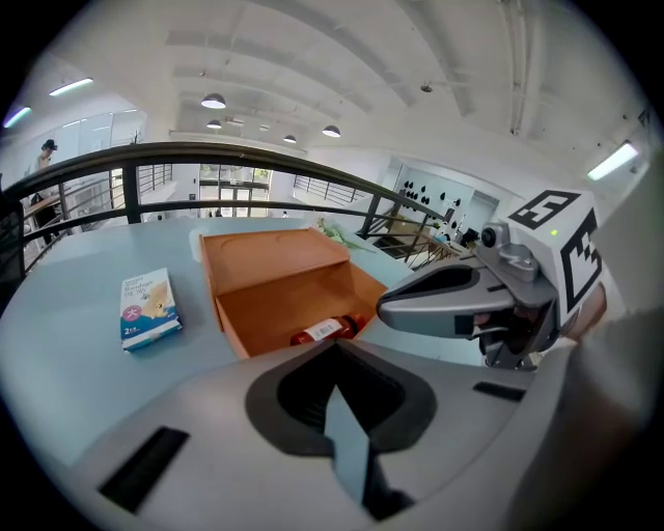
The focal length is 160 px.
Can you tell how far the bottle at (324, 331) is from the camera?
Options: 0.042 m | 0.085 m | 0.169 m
0.169 m
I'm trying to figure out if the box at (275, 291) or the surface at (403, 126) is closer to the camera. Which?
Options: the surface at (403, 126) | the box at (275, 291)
the box at (275, 291)
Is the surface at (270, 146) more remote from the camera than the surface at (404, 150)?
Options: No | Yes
Yes
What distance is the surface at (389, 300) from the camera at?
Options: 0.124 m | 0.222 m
0.124 m
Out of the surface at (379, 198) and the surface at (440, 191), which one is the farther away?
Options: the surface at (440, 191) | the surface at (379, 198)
the surface at (440, 191)
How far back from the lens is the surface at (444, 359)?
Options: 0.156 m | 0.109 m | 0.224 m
0.224 m
